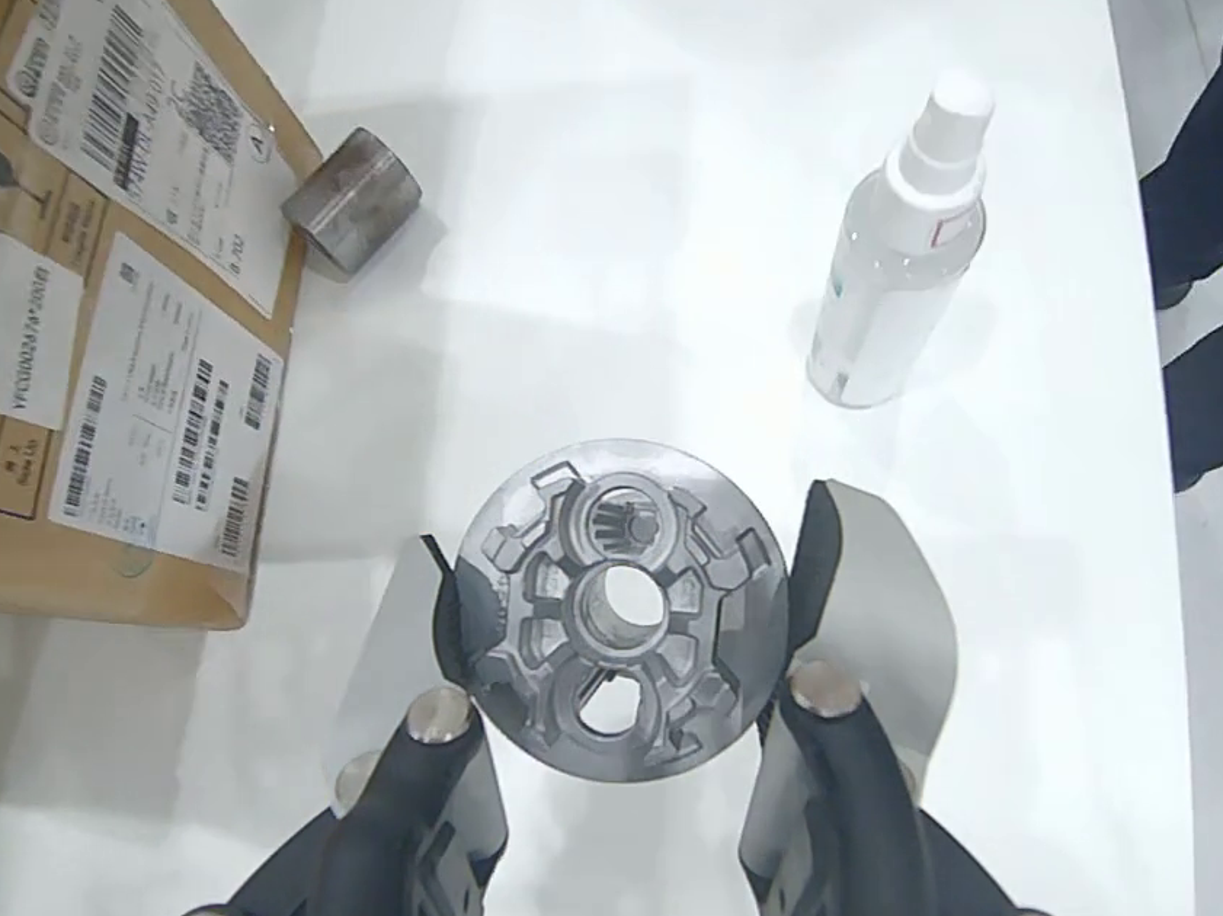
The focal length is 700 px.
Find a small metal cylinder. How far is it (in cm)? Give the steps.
Location: (357, 197)
Endpoints: (309, 249), (398, 158)
Size in the image = √((398 - 309)² + (249 - 158)²) = 127 px
True size ≈ 5.3 cm
Depth = focal length · true size / size in the image = 700 · 5.3 / 127 = 29.2 cm
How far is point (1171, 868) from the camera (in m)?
0.230
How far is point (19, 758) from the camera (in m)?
0.289
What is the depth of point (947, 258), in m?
0.187
